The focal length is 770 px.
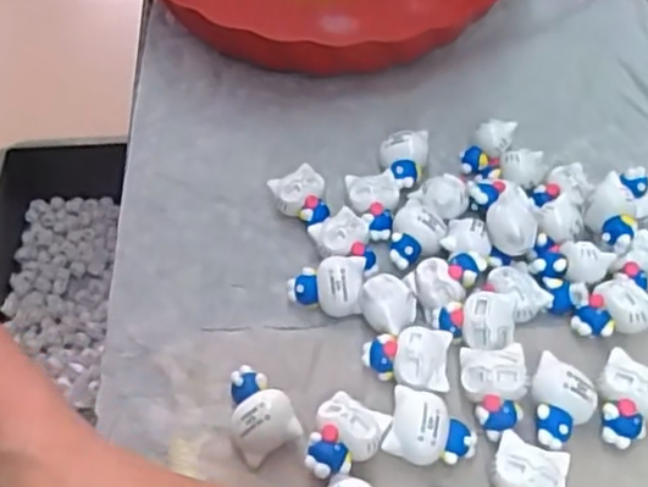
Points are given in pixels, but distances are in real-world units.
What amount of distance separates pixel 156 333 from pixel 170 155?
0.107 m

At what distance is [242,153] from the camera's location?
40.5 centimetres

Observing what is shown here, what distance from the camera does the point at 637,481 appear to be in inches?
12.23

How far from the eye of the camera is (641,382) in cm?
31.4

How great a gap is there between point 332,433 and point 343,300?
6.5 centimetres

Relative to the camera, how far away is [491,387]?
12.28 inches

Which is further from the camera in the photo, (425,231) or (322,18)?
(322,18)

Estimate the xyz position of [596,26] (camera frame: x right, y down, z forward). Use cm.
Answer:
(16.8, -13.5, 47.2)

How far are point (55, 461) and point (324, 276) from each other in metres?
0.150

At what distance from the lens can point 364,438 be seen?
29.7 cm

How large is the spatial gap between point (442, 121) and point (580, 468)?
188 mm

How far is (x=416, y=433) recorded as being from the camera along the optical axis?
0.298 m

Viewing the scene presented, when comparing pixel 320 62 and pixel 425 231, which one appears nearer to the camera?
pixel 425 231

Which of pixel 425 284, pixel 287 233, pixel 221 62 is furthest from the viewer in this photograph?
pixel 221 62

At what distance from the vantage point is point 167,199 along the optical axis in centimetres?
38.8

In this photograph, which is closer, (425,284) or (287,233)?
(425,284)

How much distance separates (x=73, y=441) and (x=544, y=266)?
21.5 centimetres

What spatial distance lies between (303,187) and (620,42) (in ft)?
0.740

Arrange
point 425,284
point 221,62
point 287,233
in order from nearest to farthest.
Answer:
point 425,284
point 287,233
point 221,62

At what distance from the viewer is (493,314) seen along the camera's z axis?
1.067 ft

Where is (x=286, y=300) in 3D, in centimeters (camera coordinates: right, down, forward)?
(-1.8, 2.5, 35.5)

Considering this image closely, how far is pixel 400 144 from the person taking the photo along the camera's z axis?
390 millimetres

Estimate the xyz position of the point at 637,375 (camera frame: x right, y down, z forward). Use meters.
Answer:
(0.121, 0.049, 0.315)
